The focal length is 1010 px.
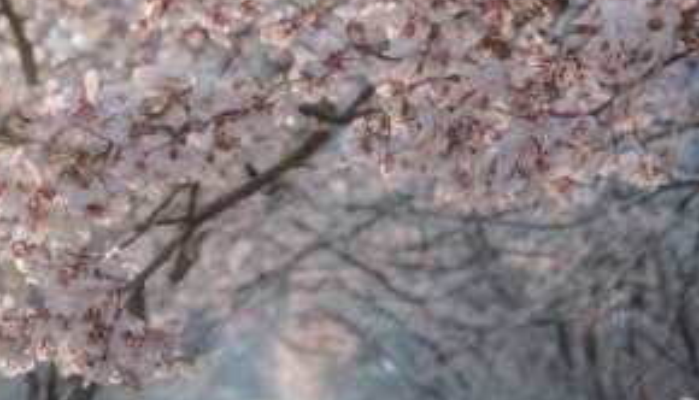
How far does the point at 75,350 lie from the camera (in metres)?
3.01

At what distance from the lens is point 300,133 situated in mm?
7241

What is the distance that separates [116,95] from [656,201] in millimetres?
6208

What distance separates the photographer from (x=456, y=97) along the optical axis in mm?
2688

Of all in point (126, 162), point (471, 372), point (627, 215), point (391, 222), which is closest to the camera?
point (126, 162)

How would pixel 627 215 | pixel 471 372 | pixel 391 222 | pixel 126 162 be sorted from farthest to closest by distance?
pixel 471 372 > pixel 391 222 > pixel 627 215 > pixel 126 162

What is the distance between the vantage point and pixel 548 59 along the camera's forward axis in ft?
9.29

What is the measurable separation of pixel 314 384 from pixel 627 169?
65.5ft

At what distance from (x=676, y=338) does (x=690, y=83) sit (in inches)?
107

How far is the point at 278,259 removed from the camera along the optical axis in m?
10.7

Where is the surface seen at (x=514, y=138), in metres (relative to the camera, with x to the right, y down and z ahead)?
(0.46, -0.17, 2.81)

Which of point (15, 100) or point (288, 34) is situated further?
point (15, 100)

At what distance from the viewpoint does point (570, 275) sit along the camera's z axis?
742cm

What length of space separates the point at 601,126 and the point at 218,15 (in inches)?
46.4

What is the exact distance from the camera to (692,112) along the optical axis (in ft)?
21.1

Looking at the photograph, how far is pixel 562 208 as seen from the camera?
23.6 feet

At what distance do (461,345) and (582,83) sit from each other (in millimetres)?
8637

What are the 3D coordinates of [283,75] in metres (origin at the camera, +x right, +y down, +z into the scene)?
(-0.19, -0.35, 2.82)

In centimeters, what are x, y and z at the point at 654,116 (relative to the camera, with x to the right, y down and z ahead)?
(194, -53, 648)

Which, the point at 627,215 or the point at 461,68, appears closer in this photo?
the point at 461,68

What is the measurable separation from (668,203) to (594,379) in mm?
1596

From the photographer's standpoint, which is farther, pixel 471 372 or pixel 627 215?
pixel 471 372

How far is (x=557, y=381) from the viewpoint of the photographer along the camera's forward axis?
9437 mm
